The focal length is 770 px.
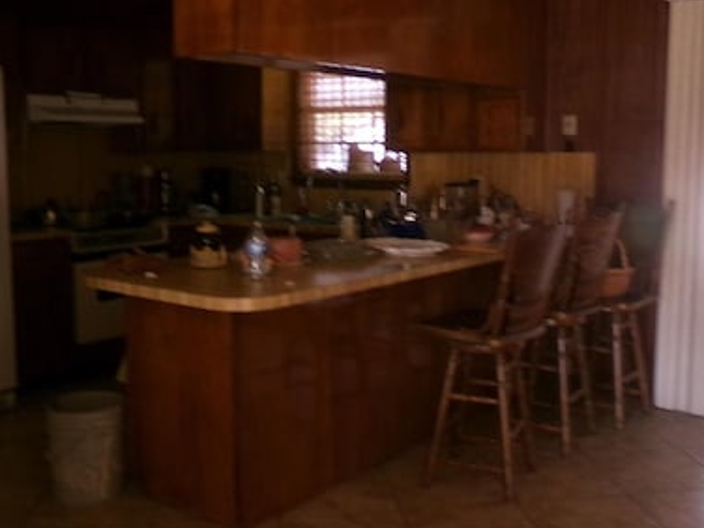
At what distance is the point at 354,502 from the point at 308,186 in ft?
10.3

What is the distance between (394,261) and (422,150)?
1399 millimetres

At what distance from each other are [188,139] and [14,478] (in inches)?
117

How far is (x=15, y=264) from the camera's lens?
4.31 m

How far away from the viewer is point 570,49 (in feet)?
14.6

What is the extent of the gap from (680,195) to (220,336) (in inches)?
105

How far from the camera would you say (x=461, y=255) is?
3557 millimetres

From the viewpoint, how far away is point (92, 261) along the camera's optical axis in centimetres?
466

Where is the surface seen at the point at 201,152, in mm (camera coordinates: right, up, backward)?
(-1180, 876, -6033)

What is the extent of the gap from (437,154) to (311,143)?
137 centimetres

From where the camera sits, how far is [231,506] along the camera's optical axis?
280cm

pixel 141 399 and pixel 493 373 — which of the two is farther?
pixel 493 373

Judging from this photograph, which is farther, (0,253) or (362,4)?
(0,253)

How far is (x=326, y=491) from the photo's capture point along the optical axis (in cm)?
314

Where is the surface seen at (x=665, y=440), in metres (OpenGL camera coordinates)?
(1.53, -0.86, -3.74)

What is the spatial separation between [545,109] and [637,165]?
2.14 feet

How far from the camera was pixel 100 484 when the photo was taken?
304 centimetres

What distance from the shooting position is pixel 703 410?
4087 mm

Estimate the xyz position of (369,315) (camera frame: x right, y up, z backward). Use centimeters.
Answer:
(8, -22, -328)

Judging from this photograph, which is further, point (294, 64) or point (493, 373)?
point (493, 373)

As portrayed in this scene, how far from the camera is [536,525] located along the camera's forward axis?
9.44 ft
